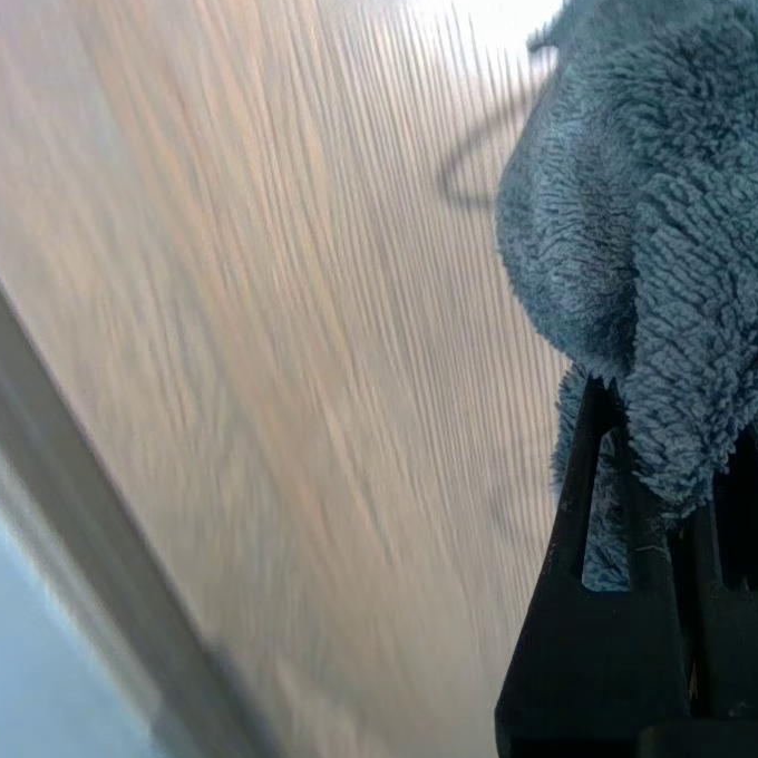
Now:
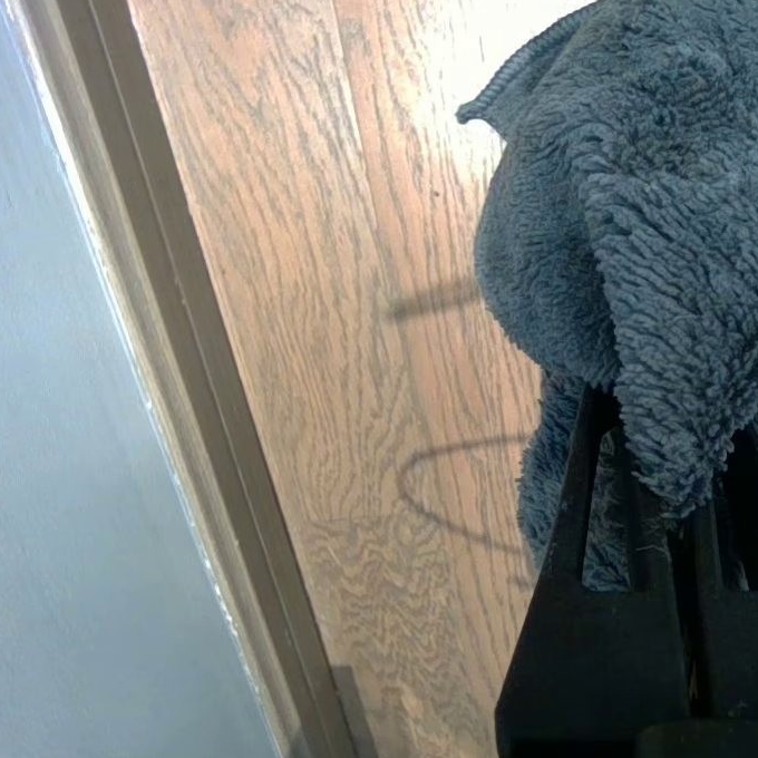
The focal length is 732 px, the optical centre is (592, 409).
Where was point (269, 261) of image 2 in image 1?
[53, 259]
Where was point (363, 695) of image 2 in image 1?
[234, 656]
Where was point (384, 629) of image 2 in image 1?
[242, 602]
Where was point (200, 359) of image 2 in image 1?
out of view
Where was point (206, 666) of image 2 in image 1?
[29, 656]
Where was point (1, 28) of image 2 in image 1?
out of view
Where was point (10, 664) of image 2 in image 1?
out of view
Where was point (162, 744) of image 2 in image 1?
out of view
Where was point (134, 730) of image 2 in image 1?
out of view
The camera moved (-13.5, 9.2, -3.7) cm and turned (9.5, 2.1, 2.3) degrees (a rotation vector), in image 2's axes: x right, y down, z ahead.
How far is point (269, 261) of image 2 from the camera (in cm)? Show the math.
Match in image 1: (53, 259)
Lens distortion: small
Corrected for the turn = (53, 259) rotated by (-9.5, -2.1, -2.3) degrees = (17, 402)
Parallax in x = 17 - 269 = -252 px
Pixels from centre = 17 - 592 = -575 px
Depth = (focal length * move right - pixels from centre * move ahead) / parallax = (732 * (-13.5) - (-575) * (-3.7)) / (-252) = (-9882 - 2127.5) / (-252) = -12009.5 / (-252) = 47.7 cm
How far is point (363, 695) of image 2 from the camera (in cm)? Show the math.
Match in image 1: (234, 656)
Lens distortion: small
Corrected for the turn = (234, 656) rotated by (-9.5, -2.1, -2.3) degrees = (185, 824)
Parallax in x = 185 - 363 = -178 px
Pixels from centre = 185 - 592 = -407 px
Depth = (focal length * move right - pixels from centre * move ahead) / parallax = (732 * (-13.5) - (-407) * (-3.7)) / (-178) = (-9882 - 1505.9) / (-178) = -11387.9 / (-178) = 64.0 cm
